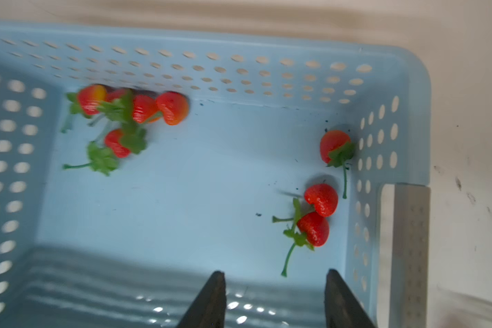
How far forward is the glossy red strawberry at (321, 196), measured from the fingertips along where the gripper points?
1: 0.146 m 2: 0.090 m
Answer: 2
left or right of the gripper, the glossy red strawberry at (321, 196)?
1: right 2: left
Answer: 1
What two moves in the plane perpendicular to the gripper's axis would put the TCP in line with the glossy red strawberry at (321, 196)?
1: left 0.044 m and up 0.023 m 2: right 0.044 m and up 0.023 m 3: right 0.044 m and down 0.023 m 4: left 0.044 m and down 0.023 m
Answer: 3
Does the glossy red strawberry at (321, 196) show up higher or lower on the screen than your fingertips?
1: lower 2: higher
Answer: 2
